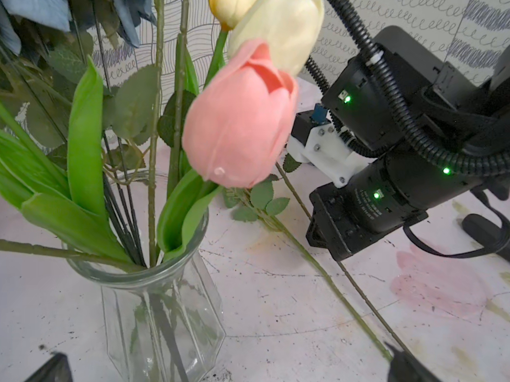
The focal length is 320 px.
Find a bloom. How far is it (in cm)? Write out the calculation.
Location: (241, 114)
Edges: (199, 173), (286, 73)
Span in the image = sqrt((286 - 199)^2 + (173 - 73)^2) = 133 px
Actual span: about 3.9 cm
Distance = focal length * actual span / span in the image = 320 * 3.9 / 133 = 9.4 cm
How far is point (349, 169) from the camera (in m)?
0.305
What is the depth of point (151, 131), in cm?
22.7
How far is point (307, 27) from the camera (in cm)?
12.3
